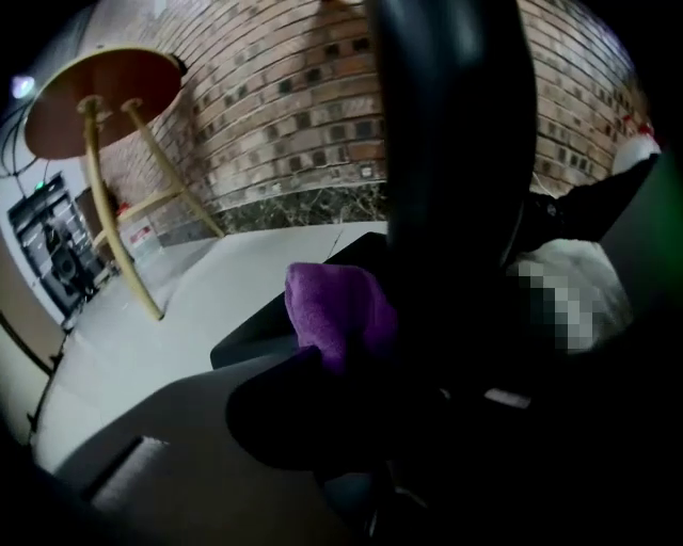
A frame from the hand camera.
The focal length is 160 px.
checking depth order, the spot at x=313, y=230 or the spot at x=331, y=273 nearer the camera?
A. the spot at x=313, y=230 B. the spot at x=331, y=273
B
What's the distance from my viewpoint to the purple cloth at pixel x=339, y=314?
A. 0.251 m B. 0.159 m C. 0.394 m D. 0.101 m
D
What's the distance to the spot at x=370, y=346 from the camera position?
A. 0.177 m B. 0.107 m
B
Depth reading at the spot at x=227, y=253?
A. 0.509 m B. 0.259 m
A
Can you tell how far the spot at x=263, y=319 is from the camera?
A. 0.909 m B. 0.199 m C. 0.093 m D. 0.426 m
B
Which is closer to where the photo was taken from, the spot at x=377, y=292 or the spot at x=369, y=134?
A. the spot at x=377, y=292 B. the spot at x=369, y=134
A
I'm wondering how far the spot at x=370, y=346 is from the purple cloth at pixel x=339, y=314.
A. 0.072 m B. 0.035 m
B
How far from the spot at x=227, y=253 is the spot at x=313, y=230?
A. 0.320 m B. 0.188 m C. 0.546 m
A
